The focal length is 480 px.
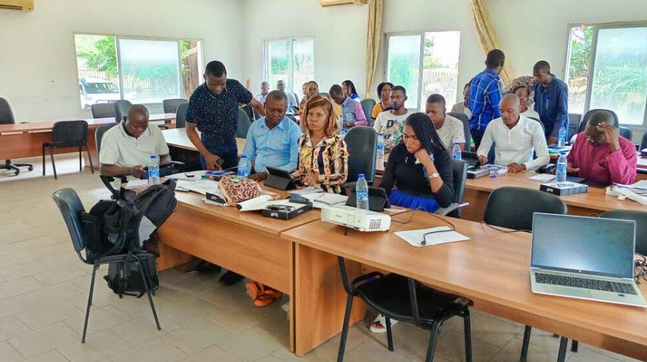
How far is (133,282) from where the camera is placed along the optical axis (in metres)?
3.36

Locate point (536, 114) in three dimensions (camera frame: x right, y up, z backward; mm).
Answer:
(2233, 701, -4983)

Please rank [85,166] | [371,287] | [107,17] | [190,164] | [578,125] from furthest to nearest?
[107,17] > [85,166] > [578,125] > [190,164] > [371,287]

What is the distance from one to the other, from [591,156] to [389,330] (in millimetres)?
2205

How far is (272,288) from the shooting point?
120 inches

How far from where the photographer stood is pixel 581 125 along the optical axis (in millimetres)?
6077

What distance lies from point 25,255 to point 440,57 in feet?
23.8

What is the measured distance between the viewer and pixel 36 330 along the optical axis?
285cm

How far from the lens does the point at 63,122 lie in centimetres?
683

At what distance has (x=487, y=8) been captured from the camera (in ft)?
26.0

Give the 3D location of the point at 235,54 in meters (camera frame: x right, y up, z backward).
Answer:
(-2.20, 3.17, -11.93)

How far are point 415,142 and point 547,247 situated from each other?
127cm

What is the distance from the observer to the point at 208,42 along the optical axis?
11316 mm

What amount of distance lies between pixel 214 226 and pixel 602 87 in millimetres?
6673

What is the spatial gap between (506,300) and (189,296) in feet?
7.60

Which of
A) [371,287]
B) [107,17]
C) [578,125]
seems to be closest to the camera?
[371,287]

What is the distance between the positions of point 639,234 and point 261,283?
202 cm

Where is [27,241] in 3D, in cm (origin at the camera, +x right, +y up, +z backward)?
(-273, -56, -440)

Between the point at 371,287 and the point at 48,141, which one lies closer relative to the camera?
the point at 371,287

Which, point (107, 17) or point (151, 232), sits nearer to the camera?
point (151, 232)

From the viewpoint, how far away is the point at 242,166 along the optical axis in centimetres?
367

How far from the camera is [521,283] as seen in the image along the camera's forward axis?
1.79 meters

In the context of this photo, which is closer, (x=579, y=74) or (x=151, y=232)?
(x=151, y=232)
